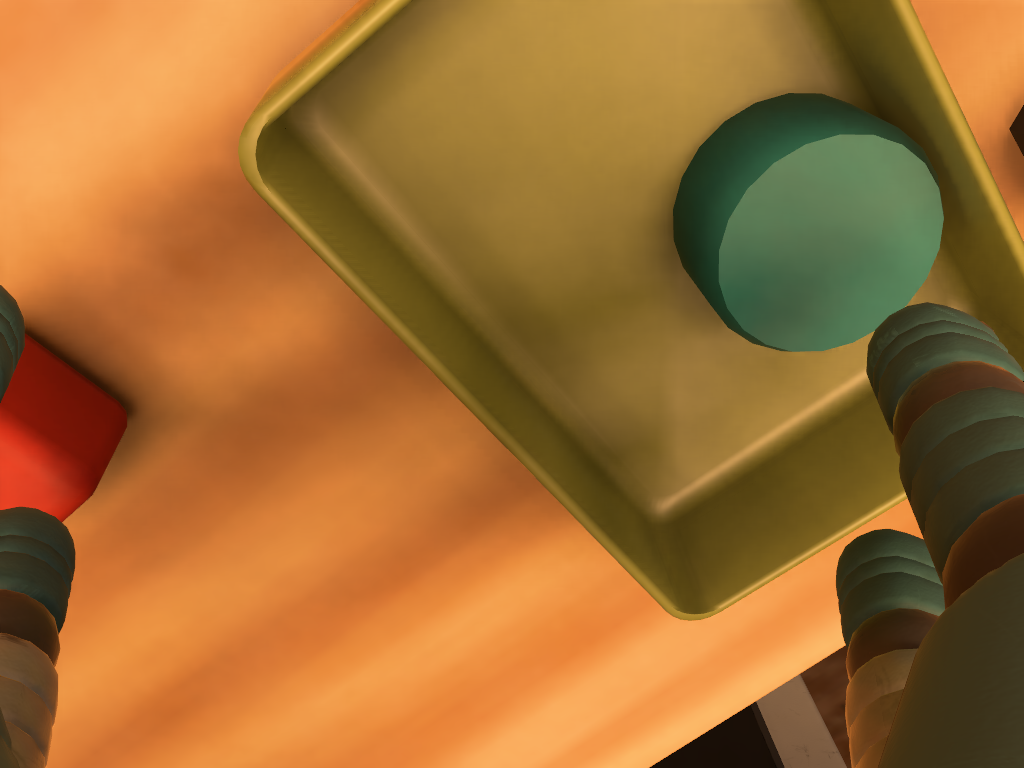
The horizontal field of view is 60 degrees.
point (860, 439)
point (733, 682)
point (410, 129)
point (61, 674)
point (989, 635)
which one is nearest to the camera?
point (989, 635)

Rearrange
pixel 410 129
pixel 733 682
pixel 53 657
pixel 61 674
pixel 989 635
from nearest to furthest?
pixel 989 635 < pixel 53 657 < pixel 410 129 < pixel 61 674 < pixel 733 682

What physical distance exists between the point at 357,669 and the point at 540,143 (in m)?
0.141

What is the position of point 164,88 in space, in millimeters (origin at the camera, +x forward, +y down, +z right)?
(152, -51, -60)

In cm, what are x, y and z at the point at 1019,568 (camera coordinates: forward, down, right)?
(6.7, 1.4, 3.9)

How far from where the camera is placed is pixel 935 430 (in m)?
0.093

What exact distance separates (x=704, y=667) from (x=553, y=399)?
0.329 feet

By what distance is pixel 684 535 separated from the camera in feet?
0.656

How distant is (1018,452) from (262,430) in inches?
5.74

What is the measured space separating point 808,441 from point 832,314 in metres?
0.045

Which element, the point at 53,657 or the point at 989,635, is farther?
the point at 53,657

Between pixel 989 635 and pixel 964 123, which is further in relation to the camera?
pixel 964 123

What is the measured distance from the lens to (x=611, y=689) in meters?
0.241

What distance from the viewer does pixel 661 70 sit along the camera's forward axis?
157mm

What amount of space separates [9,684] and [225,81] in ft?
0.333

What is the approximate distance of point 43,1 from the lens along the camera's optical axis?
0.144 metres

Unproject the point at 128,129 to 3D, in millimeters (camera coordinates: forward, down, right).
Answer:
(155, -45, -67)

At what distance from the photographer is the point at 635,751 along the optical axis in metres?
0.255

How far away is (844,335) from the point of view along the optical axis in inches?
6.36

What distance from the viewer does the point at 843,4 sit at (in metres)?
0.142

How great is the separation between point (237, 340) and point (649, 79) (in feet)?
0.308

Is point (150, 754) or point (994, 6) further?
point (150, 754)

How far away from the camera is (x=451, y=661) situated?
0.228 m
